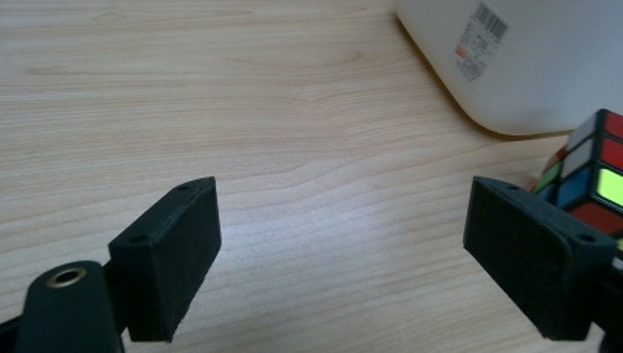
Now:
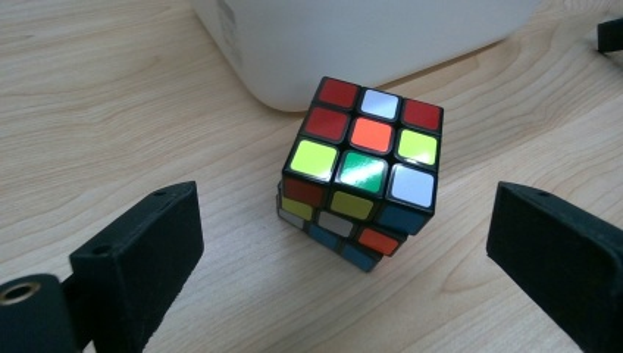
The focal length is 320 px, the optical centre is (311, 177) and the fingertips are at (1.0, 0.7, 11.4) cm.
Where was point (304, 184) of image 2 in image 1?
[606, 212]
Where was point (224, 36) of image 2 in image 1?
[458, 46]
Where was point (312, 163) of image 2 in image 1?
[616, 193]
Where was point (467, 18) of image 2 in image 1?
out of view
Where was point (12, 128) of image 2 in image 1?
[242, 90]
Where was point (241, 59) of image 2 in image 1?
[480, 73]
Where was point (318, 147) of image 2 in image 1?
[618, 178]
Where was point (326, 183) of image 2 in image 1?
out of view
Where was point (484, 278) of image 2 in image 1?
out of view
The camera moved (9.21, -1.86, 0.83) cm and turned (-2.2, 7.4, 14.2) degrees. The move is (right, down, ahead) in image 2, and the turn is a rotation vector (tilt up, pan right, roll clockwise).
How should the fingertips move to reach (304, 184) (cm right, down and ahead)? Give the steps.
Same point in image 1: (606, 212)
Lens distortion: small
With the camera's turn undone = (606, 212) rotated by (2.2, -7.4, -14.2) degrees = (536, 136)
Shift in x = 536 - 304 = 232 px
Pixels from centre = 536 - 311 = 225 px
Depth = (focal length · move right - pixels from centre · move ahead) / shift = (320 · 9.21 - 225 · 0.83) / 232 = (2947.2 - 186.75) / 232 = 2760.45 / 232 = 11.9 cm
Right of the camera = (x - centre x) · depth / focal length = (304 - 311) · 11.9 / 320 = -0.3 cm
Down from the camera = (y - centre y) · depth / focal length = (184 - 177) · 11.9 / 320 = 0.3 cm
Offset = (right, down, depth) - fingertips = (-0.3, 0.3, 11.9) - (1.0, 0.7, 11.4) = (-1.3, -0.4, 0.5) cm
Between the fingers? maybe
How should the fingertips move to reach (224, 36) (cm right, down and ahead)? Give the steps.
Same point in image 1: (458, 46)
Lens distortion: small
With the camera's turn undone = (458, 46) rotated by (2.2, -7.4, -14.2) degrees = (377, 11)
Shift in x = 377 - 224 = 153 px
Pixels from centre = 377 - 311 = 66 px
Depth = (focal length · move right - pixels from centre · move ahead) / shift = (320 · 9.21 - 66 · 0.83) / 153 = (2947.2 - 54.78) / 153 = 2892.42 / 153 = 18.9 cm
Right of the camera = (x - centre x) · depth / focal length = (224 - 311) · 18.9 / 320 = -5.1 cm
Down from the camera = (y - centre y) · depth / focal length = (36 - 177) · 18.9 / 320 = -8.3 cm
Offset = (right, down, depth) - fingertips = (-5.1, -8.3, 18.9) - (1.0, 0.7, 11.4) = (-6.1, -9.0, 7.5) cm
Between the fingers? no
